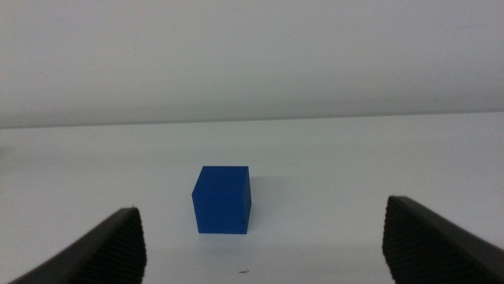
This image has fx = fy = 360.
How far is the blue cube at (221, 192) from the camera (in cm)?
36.0
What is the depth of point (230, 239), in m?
0.353
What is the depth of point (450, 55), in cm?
59.5
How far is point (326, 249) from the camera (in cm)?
33.8
